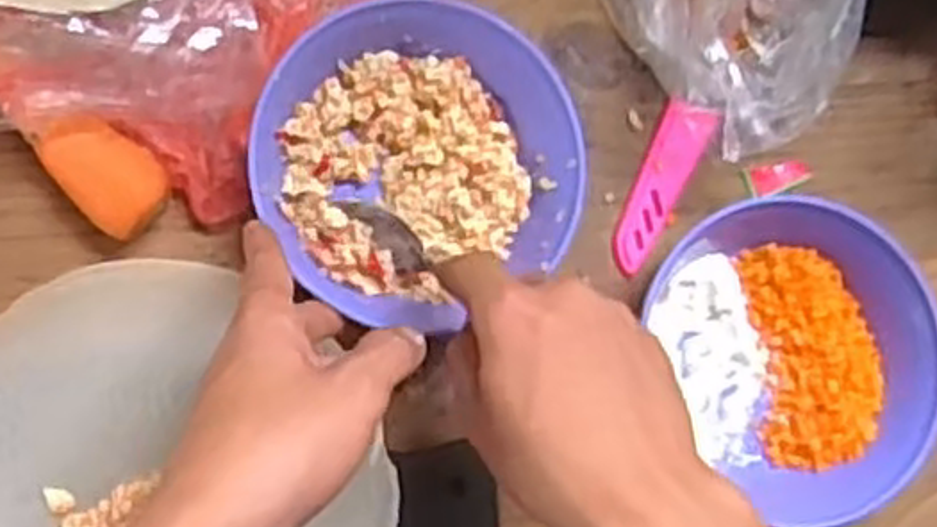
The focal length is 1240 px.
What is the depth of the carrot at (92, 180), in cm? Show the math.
Opposite edges: (50, 125), (143, 232)
True size ≈ 6.2 cm
Apparent size = √((143 − 50)² + (232 − 125)²) = 142 px
Depth = focal length × true size / apparent size = 1240 × 6.2 / 142 = 54.1 cm
